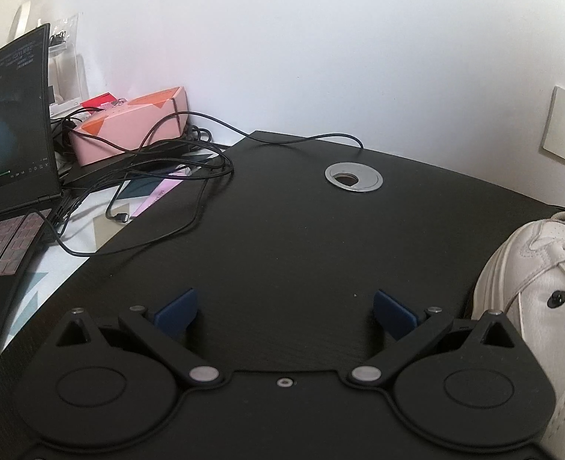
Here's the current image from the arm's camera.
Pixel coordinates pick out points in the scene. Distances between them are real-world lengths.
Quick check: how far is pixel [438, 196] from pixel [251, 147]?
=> The distance separating pixel [438, 196] and pixel [251, 147] is roughly 22.4cm.
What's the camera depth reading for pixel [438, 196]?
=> Pixel [438, 196] sits 24.4cm from the camera.
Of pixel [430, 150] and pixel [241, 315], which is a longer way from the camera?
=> Of pixel [430, 150] and pixel [241, 315], the one with the larger depth is pixel [430, 150].
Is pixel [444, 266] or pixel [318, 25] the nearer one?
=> Out of pixel [444, 266] and pixel [318, 25], closest to the camera is pixel [444, 266].
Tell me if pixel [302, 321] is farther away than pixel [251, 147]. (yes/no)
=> no
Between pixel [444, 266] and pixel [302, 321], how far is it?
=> The real-world distance between pixel [302, 321] and pixel [444, 266] is approximately 11.1cm.
